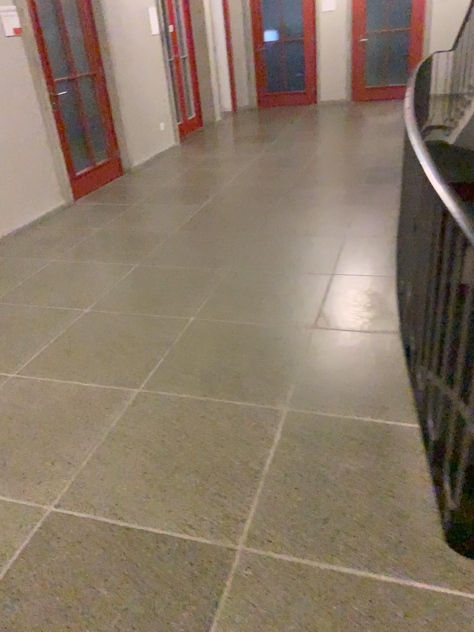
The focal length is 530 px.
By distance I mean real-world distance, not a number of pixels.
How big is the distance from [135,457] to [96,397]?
0.47 meters

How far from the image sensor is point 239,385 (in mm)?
2365

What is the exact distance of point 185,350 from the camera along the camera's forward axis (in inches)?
105

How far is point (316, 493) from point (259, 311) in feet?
4.38

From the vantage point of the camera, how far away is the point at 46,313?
3.18 metres

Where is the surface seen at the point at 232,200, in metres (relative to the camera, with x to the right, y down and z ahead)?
(-0.04, -1.00, 4.81)

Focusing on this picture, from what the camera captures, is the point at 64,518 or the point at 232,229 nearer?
the point at 64,518

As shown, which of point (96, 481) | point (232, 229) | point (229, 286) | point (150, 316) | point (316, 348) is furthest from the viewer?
point (232, 229)

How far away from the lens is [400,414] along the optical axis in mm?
2084

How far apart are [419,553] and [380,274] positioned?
1945 millimetres

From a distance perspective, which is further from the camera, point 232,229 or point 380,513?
point 232,229

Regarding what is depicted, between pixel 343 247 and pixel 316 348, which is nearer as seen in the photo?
pixel 316 348

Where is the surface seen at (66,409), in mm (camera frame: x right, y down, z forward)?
(-746, 444, 2316)

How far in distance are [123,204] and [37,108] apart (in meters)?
1.08

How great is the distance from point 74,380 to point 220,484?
3.34 ft

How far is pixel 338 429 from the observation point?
80.4 inches

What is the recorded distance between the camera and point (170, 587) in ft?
4.99

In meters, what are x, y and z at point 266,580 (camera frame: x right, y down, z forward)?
(0.09, 0.78, 1.51)

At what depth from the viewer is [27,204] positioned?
14.9ft

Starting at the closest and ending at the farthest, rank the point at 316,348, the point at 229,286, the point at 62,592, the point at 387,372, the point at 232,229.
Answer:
1. the point at 62,592
2. the point at 387,372
3. the point at 316,348
4. the point at 229,286
5. the point at 232,229

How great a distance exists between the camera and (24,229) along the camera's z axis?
4.59 metres

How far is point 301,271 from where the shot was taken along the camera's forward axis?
3355 millimetres

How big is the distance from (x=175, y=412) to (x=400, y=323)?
124 centimetres
